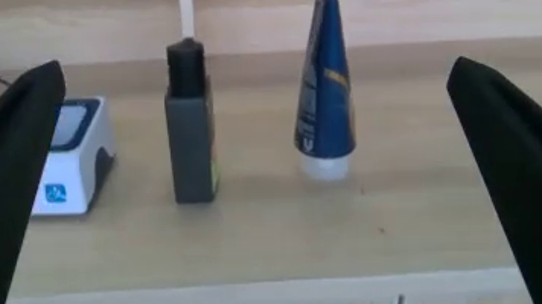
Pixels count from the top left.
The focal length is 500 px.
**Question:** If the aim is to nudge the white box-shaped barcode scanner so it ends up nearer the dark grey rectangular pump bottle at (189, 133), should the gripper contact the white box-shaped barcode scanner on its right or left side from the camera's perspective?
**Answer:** left

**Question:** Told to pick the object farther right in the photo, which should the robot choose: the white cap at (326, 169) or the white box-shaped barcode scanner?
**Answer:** the white cap

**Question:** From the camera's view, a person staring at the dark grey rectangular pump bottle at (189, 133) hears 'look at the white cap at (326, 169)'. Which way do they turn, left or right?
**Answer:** right

